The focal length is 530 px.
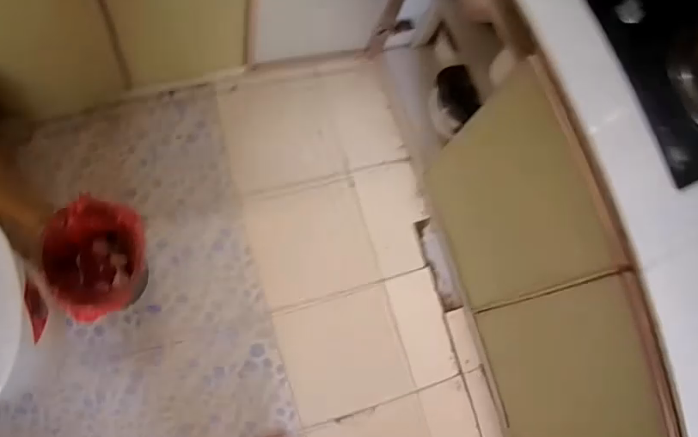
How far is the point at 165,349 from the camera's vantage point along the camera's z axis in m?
1.20

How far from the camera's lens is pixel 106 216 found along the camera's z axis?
1010mm

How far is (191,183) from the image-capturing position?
1341 millimetres

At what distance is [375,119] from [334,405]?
78.9cm

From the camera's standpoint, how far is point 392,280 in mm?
1378

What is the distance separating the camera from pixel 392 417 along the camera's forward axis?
1.29 meters

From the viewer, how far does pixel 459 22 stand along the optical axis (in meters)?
1.21

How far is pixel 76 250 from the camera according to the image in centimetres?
107.0

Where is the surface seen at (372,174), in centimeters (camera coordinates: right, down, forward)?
(6.3, -11.9, 141.2)

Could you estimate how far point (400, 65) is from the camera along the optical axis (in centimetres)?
149.8

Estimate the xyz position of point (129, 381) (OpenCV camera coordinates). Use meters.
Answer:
(-0.523, 0.406, 1.156)

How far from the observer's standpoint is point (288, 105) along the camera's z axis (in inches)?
56.10

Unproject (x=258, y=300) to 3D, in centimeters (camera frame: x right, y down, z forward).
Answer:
(-22.1, 20.4, 127.9)
